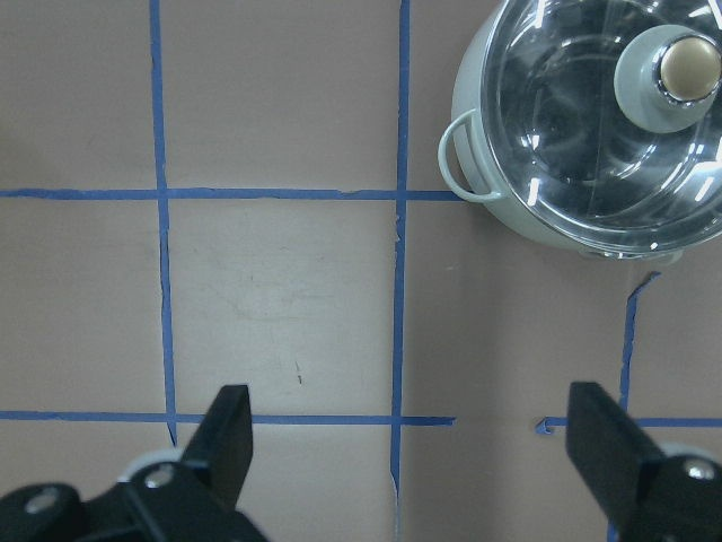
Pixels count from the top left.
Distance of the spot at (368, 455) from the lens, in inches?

About 22.0 in.

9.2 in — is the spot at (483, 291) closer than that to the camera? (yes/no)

No

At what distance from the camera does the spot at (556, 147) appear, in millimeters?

About 471 mm from the camera.

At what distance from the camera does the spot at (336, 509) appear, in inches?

Looks like 22.4 in.

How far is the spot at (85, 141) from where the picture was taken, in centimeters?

Close to 51.5 cm.

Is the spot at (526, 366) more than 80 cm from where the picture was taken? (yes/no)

No

